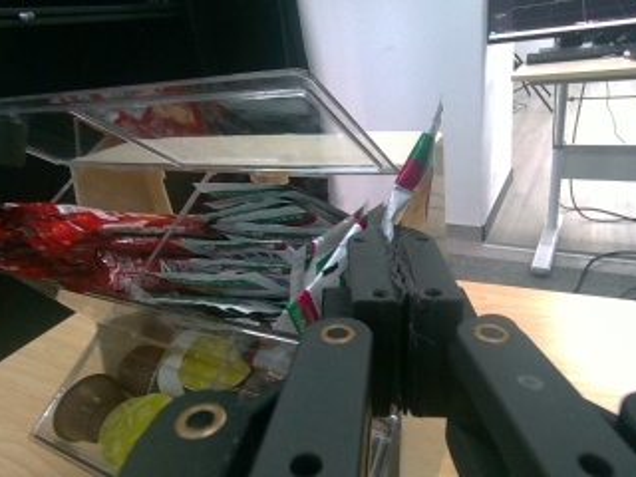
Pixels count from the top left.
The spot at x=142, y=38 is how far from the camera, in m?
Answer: ~1.356m
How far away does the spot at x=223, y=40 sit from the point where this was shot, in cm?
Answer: ~157.6cm
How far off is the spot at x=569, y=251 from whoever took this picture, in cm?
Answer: ~169.3cm
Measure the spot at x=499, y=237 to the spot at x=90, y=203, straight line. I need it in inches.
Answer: ~71.0in
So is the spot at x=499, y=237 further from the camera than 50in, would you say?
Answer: yes
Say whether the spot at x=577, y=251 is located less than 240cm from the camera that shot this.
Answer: yes
